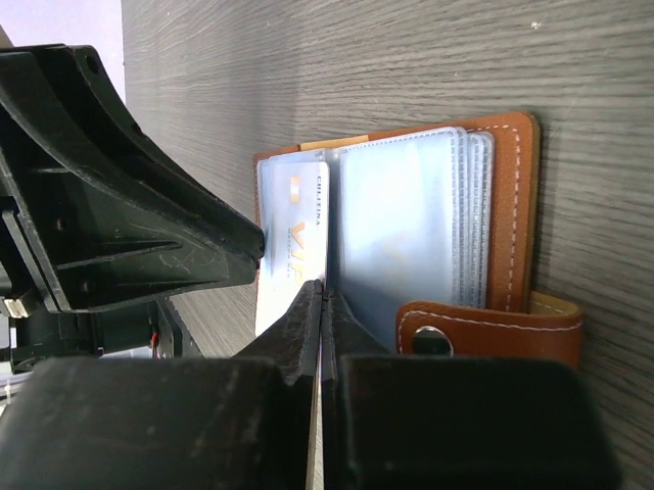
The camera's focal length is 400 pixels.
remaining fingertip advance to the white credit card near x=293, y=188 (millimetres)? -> 43 millimetres.
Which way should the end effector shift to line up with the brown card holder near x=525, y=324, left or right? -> Right.
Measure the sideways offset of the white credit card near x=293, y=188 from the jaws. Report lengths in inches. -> 0.5 inches left.
